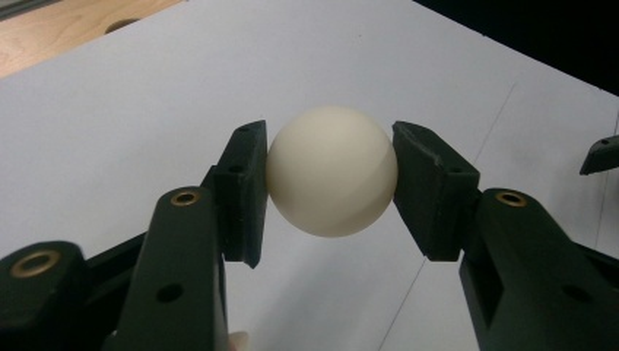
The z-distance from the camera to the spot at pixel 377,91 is 27.2 cm.
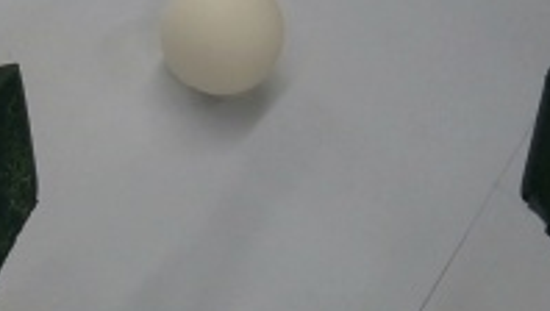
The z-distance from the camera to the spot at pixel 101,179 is 18.3 cm.
